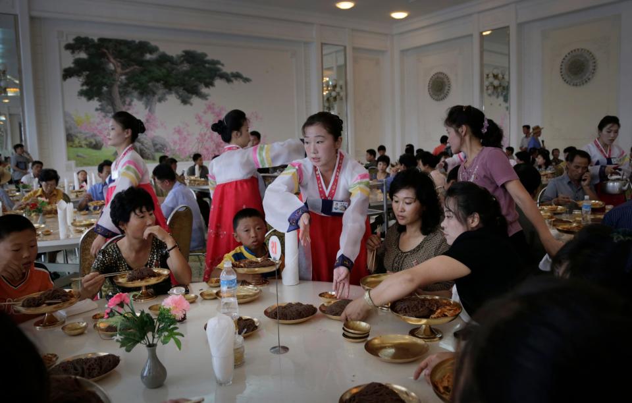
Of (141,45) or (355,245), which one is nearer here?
(355,245)

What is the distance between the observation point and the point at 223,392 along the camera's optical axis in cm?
137

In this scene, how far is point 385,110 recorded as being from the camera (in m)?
13.2

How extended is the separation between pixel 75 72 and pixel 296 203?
810cm

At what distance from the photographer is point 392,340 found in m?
1.66

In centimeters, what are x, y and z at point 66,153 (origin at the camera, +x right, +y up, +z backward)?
(-470, 90, -896)

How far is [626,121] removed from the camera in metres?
9.02

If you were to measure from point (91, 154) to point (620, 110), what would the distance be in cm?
1021

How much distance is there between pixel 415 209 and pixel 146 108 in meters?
8.39

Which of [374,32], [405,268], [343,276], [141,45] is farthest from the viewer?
[374,32]

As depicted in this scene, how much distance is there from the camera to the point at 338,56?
12117 millimetres

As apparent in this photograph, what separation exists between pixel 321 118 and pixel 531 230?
6.83 ft

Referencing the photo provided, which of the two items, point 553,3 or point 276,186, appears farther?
point 553,3

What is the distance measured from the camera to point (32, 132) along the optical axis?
8531 mm

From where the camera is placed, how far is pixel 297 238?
261 centimetres

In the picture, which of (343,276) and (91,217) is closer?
(343,276)

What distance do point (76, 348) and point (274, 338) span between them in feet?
2.42

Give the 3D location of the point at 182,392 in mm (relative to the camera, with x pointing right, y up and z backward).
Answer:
(-389, -558, -1386)

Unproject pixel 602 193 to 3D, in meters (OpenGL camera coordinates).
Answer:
(3.00, 0.08, -4.98)

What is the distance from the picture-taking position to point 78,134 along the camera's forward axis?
904 cm

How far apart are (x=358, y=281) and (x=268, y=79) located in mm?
9274

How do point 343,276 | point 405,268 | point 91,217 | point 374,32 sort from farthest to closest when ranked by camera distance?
1. point 374,32
2. point 91,217
3. point 405,268
4. point 343,276

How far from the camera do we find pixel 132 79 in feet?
31.2
